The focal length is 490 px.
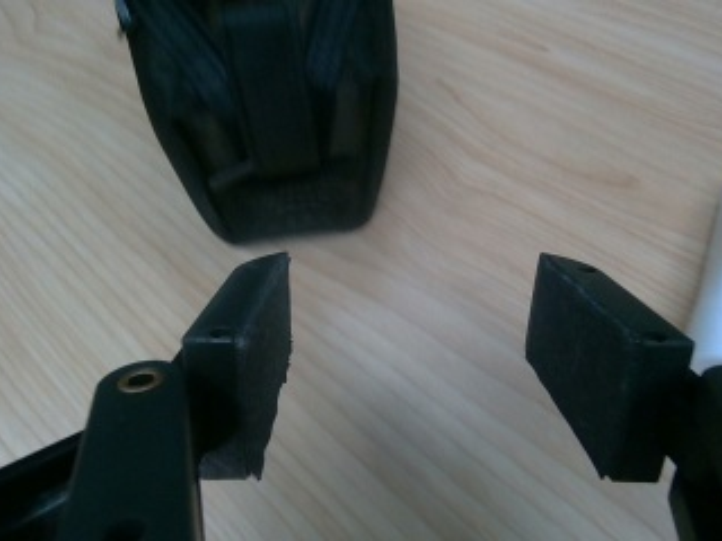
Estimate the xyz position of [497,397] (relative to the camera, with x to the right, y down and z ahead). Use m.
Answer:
(0.040, 0.037, 0.142)

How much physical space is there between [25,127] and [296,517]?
205 mm

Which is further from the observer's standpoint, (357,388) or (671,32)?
(671,32)

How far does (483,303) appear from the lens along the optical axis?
0.527 feet

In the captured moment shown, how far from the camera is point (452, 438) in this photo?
0.136 meters

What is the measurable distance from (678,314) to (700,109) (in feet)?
0.382

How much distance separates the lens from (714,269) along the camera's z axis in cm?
15.0

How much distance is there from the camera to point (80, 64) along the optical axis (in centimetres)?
24.4

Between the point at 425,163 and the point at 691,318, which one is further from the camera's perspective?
the point at 425,163

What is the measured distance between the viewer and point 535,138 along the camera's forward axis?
207 mm

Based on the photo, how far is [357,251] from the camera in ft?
0.569

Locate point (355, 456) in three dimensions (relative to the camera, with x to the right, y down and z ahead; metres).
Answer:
(-0.001, 0.051, 0.133)

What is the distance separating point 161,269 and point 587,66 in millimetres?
216

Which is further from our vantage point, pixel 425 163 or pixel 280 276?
pixel 425 163

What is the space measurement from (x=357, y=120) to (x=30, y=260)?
12.7 cm

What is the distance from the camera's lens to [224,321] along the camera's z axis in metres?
0.076

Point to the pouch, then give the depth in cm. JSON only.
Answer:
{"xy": [262, 111], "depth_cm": 13.3}

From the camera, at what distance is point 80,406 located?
5.60 inches
